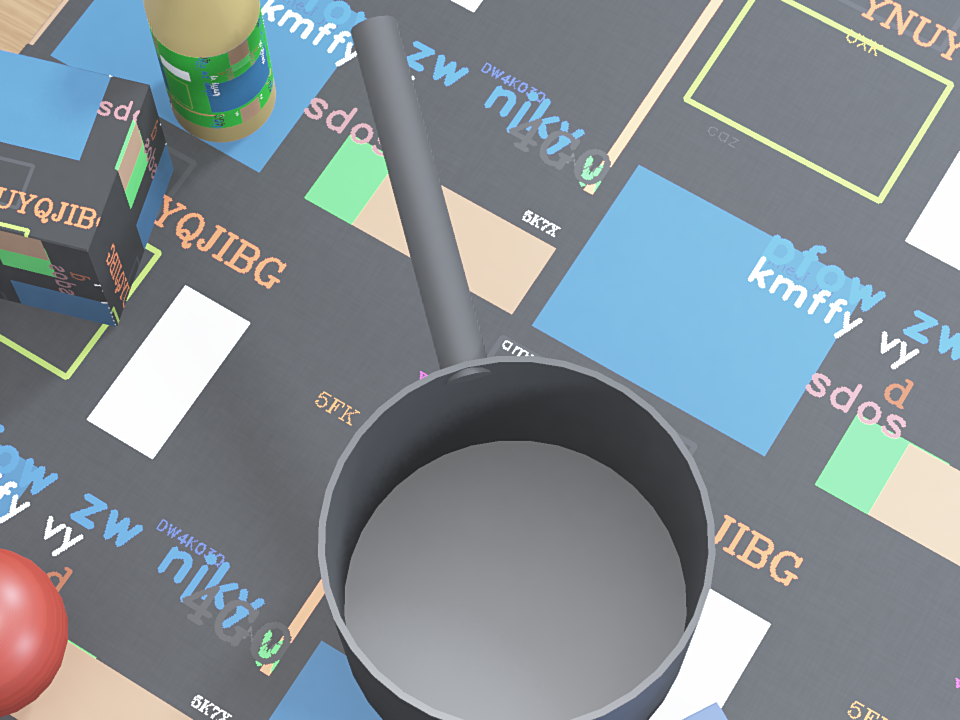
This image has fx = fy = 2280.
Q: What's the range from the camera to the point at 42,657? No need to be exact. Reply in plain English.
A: That's 100 centimetres.
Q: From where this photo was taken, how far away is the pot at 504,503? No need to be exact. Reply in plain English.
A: It's roughly 108 centimetres from the lens.
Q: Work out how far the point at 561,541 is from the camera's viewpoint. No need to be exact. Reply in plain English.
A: It's 107 centimetres away.
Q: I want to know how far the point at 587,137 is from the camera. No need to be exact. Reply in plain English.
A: 116 centimetres.
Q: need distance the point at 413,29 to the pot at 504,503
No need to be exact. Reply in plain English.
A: Approximately 27 centimetres.
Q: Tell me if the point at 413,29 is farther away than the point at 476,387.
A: yes
